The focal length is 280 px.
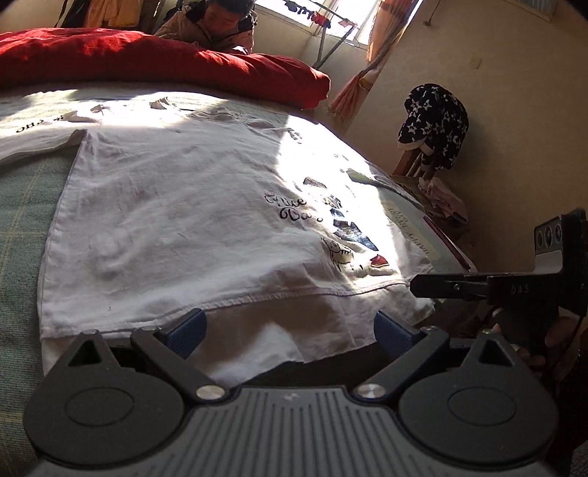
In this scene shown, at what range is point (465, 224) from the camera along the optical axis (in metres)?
1.102

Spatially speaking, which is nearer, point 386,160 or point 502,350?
point 502,350

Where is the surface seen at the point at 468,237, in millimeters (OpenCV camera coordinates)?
(970, -56, 1276)

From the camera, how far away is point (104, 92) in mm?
419

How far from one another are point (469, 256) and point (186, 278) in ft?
4.983

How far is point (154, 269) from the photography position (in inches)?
7.27

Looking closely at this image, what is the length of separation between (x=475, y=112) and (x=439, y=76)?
0.346 metres

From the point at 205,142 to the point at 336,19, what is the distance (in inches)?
95.40

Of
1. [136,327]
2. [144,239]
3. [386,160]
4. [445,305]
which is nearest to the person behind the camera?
[136,327]

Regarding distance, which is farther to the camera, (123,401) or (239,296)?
(239,296)

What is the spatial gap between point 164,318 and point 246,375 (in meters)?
0.065

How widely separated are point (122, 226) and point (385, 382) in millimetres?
222

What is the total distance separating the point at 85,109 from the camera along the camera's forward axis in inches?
12.70

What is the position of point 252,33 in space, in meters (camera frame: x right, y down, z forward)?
(-0.174, -0.959, 0.941)

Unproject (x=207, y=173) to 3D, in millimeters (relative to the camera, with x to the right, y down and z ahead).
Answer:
(-100, -90, 308)

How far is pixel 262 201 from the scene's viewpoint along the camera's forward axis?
12.20 inches

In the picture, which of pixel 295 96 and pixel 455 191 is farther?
pixel 455 191

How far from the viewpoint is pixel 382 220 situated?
1.440ft

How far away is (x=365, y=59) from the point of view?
1.747m

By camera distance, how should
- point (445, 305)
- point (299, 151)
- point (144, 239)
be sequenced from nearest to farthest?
point (144, 239)
point (445, 305)
point (299, 151)

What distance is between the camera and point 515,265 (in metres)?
1.070

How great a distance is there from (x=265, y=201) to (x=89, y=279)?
210 mm

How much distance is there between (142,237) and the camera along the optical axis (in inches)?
7.85
